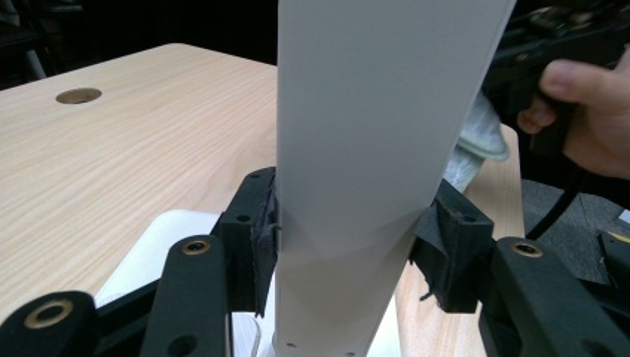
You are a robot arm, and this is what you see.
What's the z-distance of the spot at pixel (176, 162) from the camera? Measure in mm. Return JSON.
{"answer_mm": 310}
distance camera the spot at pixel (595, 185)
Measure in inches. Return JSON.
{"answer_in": 44.4}
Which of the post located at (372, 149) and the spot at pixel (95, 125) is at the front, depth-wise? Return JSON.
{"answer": "post located at (372, 149)"}
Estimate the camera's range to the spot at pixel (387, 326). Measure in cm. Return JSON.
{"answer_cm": 19.3}
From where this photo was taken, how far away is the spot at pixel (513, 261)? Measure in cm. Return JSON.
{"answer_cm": 6.5}
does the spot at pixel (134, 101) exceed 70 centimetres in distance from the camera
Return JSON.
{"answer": false}
